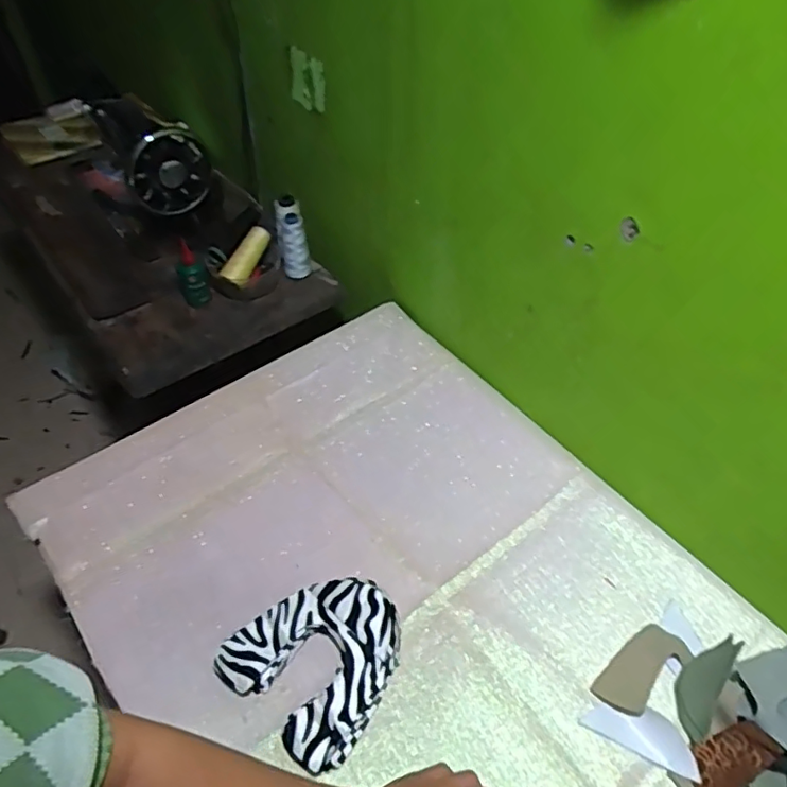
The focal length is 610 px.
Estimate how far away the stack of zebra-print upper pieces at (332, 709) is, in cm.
63.9
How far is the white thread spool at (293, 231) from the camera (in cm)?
104.1
